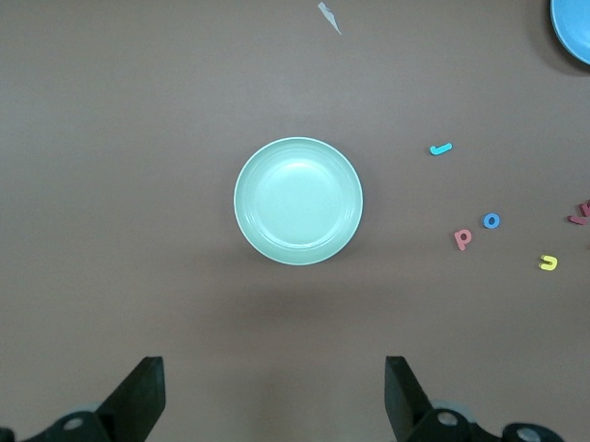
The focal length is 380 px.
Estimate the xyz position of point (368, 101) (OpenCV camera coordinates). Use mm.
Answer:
(113, -183, 572)

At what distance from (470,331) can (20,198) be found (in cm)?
77.9

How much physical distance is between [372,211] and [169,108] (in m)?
0.357

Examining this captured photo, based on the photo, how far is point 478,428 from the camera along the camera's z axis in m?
0.105

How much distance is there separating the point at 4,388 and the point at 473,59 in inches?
37.82

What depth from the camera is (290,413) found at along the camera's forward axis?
658 millimetres

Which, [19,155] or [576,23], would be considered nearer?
[576,23]

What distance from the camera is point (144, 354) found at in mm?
648

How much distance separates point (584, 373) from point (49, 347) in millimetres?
928

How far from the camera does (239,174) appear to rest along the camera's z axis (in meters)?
0.568

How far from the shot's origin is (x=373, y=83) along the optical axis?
56.8cm

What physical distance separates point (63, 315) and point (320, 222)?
468mm

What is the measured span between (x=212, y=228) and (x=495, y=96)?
487mm

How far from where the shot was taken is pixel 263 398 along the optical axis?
65.5cm

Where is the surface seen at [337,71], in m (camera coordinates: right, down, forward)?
(0.065, -0.226, 0.567)

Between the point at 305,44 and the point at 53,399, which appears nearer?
the point at 305,44

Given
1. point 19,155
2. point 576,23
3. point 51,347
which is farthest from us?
point 51,347

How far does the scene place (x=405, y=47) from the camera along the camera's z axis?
558 millimetres

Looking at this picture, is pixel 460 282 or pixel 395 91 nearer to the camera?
pixel 395 91

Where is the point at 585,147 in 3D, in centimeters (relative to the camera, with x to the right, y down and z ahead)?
(45.3, -11.5, 57.3)

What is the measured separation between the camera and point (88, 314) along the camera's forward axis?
639 millimetres

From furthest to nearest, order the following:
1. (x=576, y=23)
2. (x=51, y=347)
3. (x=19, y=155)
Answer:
(x=51, y=347) > (x=19, y=155) > (x=576, y=23)

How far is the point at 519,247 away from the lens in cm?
60.1
